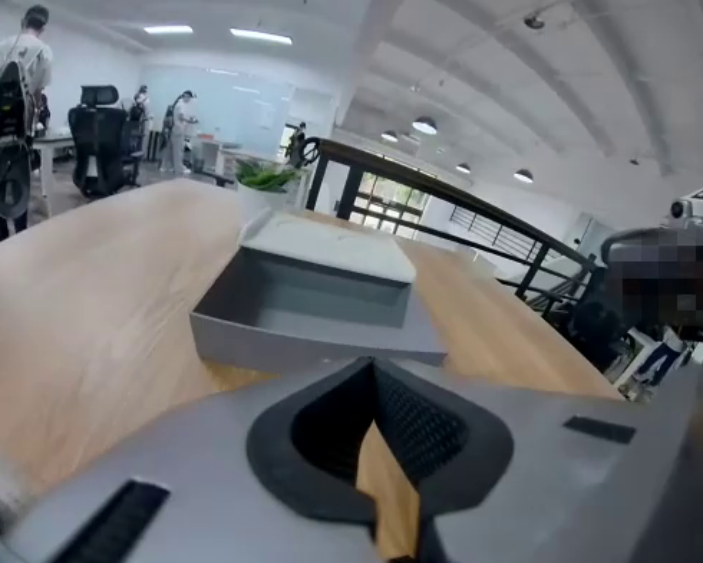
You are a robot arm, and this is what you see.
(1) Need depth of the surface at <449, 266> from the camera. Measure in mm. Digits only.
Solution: 678
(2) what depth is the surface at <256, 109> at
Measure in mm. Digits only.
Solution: 3612
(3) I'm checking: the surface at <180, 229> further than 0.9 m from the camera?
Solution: nope
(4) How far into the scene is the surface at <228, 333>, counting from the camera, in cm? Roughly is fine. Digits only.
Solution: 18
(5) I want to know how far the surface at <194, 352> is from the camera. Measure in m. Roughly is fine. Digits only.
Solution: 0.19
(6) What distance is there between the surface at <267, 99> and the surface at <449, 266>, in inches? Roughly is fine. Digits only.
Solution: 206
